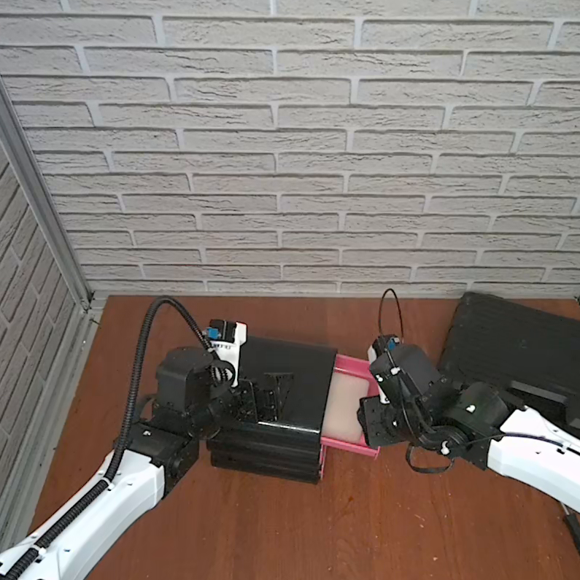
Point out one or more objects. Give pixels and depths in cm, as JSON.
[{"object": "black drawer cabinet", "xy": [284, 442], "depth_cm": 81.2}]
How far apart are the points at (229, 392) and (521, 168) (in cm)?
73.4
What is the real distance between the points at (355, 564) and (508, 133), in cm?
81.0
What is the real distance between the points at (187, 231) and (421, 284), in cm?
54.6
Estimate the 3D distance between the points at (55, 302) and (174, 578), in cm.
66.1
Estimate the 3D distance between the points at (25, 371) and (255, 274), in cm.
52.0
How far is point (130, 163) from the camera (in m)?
1.019
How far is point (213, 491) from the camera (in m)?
0.936
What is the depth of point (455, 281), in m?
1.250
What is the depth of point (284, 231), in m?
1.148
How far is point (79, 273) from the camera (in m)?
1.200
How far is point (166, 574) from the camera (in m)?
0.843
